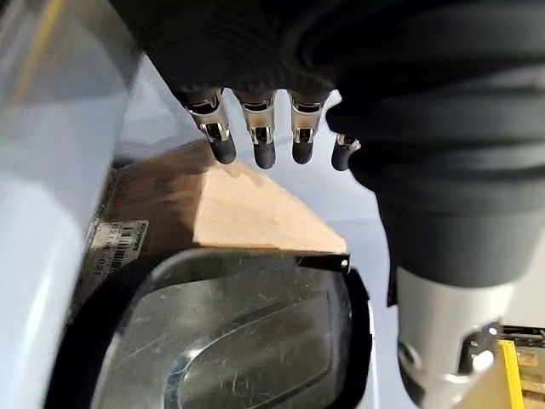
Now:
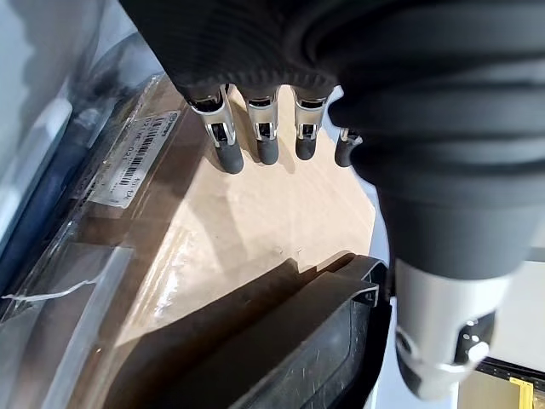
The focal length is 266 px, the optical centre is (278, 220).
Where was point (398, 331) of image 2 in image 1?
on the gripper
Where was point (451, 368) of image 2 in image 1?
on the gripper
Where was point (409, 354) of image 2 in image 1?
on the gripper
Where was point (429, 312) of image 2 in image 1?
on the gripper
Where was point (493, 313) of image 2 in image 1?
on the gripper
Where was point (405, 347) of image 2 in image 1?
on the gripper
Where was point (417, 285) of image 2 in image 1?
on the gripper
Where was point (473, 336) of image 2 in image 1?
on the gripper
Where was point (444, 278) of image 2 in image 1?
on the gripper
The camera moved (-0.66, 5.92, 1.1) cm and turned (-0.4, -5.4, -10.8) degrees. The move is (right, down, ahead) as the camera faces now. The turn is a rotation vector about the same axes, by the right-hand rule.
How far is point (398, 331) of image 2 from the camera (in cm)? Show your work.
Same point in image 1: it moves with the camera, so can't triangulate
Depth by eye ≈ 7.8 cm
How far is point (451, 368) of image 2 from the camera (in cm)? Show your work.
Same point in image 1: it moves with the camera, so can't triangulate
Depth by eye ≈ 7.1 cm
